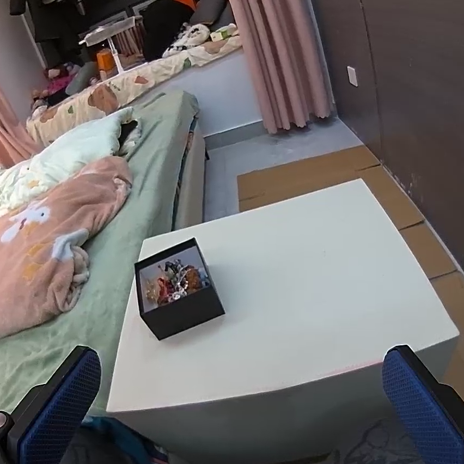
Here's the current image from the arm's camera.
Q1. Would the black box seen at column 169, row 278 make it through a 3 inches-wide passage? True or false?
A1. False

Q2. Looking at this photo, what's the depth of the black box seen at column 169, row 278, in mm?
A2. It's roughly 482 millimetres from the lens.

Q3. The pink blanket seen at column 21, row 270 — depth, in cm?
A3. 55.4 centimetres or so.

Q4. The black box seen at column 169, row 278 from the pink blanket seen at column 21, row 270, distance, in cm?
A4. 33.0 centimetres or so.

